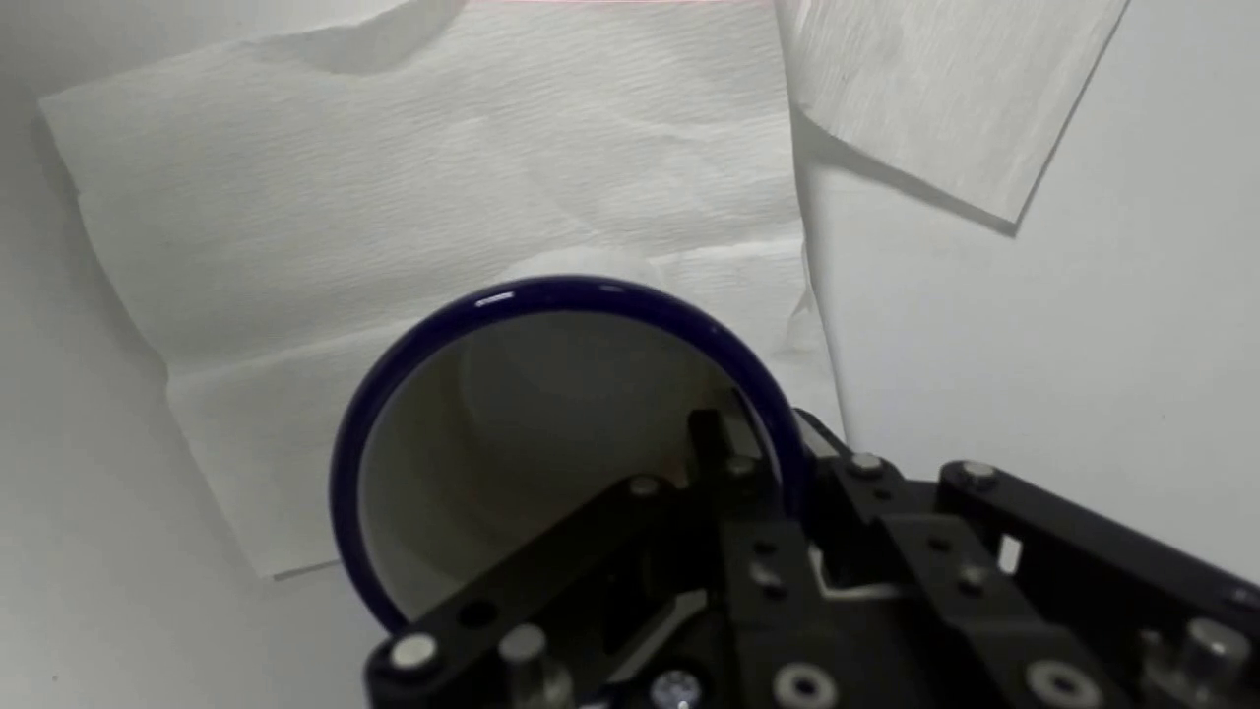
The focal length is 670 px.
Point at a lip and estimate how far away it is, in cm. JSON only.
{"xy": [544, 293], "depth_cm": 13.1}
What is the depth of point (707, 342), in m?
0.133
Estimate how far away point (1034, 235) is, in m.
0.203
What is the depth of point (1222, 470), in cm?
22.6
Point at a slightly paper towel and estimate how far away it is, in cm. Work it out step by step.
Pixel: (326, 170)
Endpoints: (145, 336), (792, 170)
Apparent size = √((792 − 145)² + (336 − 170)²) = 668 px
Physical size ≈ 19.9 cm
Distance = focal length × physical size / apparent size = 670 × 19.9 / 668 = 20.0 cm
